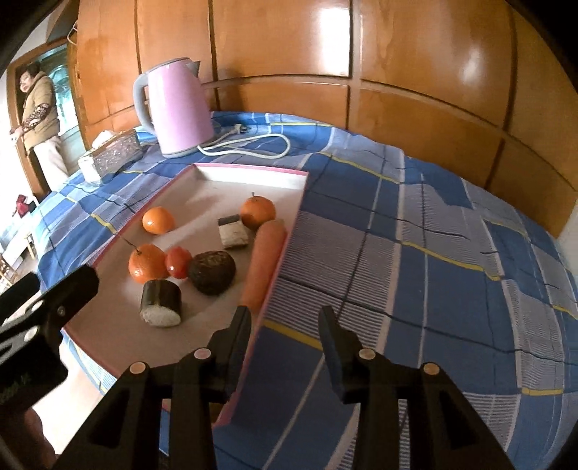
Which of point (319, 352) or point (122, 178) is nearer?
point (319, 352)

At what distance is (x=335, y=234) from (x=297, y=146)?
27.7 cm

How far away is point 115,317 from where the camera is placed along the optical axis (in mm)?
159

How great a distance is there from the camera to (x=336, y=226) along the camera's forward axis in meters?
0.254

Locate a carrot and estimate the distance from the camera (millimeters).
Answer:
(266, 259), 183 millimeters

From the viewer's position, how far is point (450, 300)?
17.6 cm

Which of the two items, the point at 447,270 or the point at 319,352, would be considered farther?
the point at 447,270

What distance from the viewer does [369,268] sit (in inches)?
8.17

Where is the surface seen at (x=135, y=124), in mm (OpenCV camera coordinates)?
(-650, -561, 688)

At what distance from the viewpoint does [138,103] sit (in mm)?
372

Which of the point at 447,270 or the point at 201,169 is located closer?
the point at 447,270

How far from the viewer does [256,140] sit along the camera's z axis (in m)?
0.470

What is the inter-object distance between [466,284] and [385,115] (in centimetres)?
39.8

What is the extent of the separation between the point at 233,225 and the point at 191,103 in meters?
0.381

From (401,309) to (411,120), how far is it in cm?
43.2

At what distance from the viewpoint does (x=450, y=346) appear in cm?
14.1

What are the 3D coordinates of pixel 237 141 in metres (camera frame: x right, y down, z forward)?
(-0.108, -0.258, 0.462)

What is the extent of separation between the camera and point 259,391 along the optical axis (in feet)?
0.430
